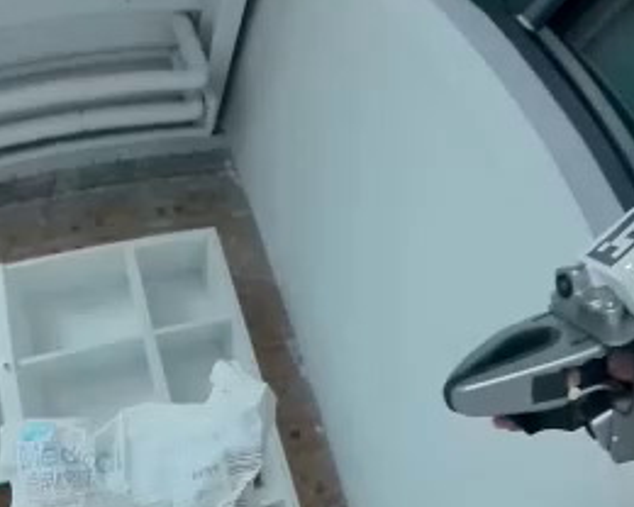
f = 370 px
What's the z-distance of the spot at pixel (225, 67) from the camera?
Roughly 160 cm.

Compute the depth of the spot at pixel (54, 379) in camera coordinates.
Maybe 97 cm.

How do the spot at pixel (208, 140) and the spot at pixel (447, 235) compare, which is closer to the camera?
The spot at pixel (447, 235) is nearer the lens.

Let me know the depth of the spot at pixel (184, 101).
The camera is 148 cm from the spot at pixel (184, 101).

Given the spot at pixel (108, 320) and the spot at pixel (279, 40), return the one closer to the camera.
It looks like the spot at pixel (108, 320) is nearer.

